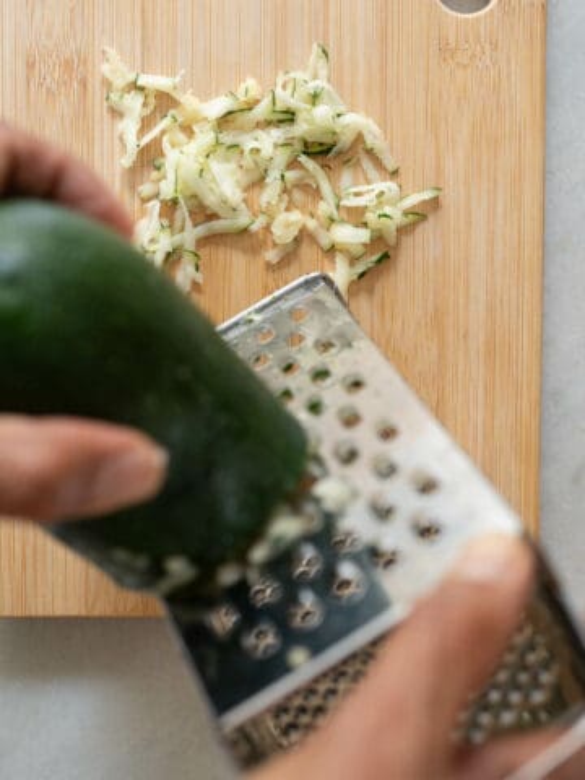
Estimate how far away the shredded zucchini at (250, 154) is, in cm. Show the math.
Edge pixels: (135, 190), (439, 190)
Real span ~ 11.4 cm
Span in the image = 439 - 135 = 304 px
Focal length ~ 1090 px
Distance from the camera = focal length * real span / span in the image = 1090 * 11.4 / 304 = 40.9 cm
